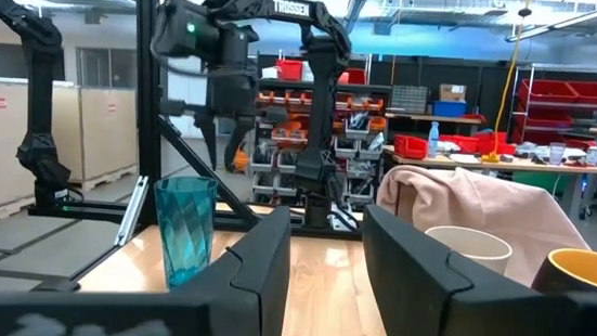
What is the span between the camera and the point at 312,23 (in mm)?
631

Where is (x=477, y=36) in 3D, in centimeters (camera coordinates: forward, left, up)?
(459.2, -235.8, 174.0)

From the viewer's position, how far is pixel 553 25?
4.437 metres

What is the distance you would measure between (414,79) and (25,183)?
4161 mm

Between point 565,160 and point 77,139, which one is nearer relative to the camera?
point 565,160

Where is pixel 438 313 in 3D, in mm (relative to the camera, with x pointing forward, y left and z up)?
(62, -24, -25)

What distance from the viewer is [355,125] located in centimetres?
224.1

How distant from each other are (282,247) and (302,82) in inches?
88.47

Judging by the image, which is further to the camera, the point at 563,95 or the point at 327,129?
the point at 563,95

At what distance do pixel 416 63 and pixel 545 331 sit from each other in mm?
4631

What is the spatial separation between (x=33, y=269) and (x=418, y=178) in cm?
250.3

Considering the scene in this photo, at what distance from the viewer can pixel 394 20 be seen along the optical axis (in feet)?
15.403

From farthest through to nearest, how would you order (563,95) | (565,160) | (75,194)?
1. (563,95)
2. (565,160)
3. (75,194)

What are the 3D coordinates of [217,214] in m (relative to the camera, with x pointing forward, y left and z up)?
(0.771, 0.180, -0.101)

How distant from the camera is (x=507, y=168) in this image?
221.3 centimetres

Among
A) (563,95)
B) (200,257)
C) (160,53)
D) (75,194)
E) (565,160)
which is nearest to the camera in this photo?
(160,53)

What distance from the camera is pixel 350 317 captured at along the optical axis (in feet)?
1.546

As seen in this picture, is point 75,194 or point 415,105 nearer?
point 75,194

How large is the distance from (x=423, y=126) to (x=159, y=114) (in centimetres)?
345.0

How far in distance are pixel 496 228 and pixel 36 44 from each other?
2.914ft

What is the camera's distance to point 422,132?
3725mm

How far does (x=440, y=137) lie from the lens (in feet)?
8.296

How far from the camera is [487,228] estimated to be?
1.502 ft
